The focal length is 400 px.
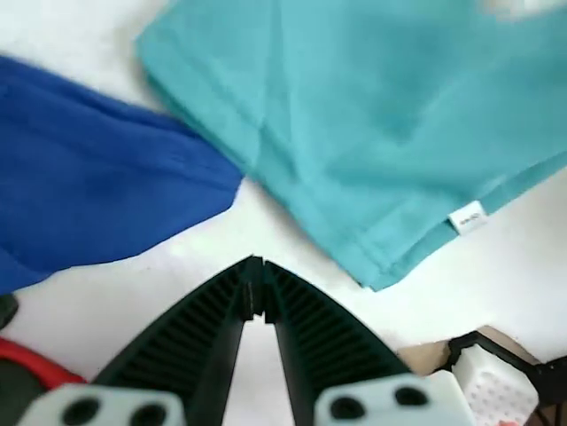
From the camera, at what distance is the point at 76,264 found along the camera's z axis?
0.562 ft

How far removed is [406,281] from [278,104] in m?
0.114

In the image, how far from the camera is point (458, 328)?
0.745 feet

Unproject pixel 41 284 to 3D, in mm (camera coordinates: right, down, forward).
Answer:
(-118, 35, 196)

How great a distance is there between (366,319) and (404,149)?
100mm

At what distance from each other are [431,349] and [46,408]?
0.215 metres

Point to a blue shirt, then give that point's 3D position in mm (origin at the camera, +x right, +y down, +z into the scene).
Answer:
(89, 177), at (-77, -14, 160)

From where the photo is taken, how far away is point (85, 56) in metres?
0.147

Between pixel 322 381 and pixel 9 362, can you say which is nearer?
pixel 322 381

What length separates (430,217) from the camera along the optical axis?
0.183m

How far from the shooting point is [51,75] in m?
0.146

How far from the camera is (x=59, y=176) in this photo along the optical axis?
158mm

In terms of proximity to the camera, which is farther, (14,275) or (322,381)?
(14,275)

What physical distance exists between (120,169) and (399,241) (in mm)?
126

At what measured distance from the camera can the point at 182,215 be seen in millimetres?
168

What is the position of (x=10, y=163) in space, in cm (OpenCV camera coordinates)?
(-10.5, -1.9, 15.4)

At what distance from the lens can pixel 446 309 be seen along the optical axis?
0.719ft

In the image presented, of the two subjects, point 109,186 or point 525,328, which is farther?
point 525,328
